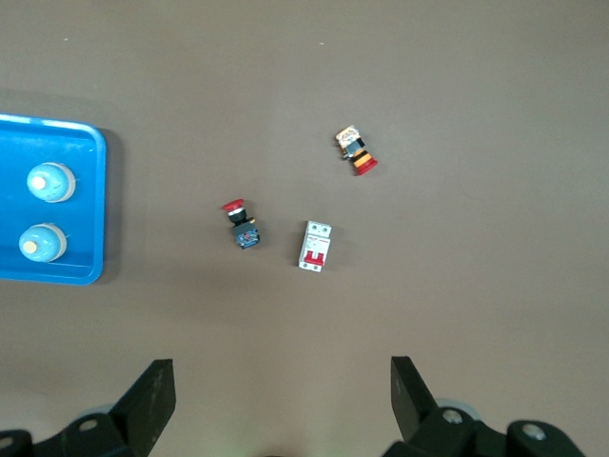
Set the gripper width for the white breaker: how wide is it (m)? About 0.040 m
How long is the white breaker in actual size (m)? About 0.075 m
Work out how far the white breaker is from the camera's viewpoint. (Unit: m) About 0.574 m
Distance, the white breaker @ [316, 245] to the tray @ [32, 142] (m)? About 0.491 m
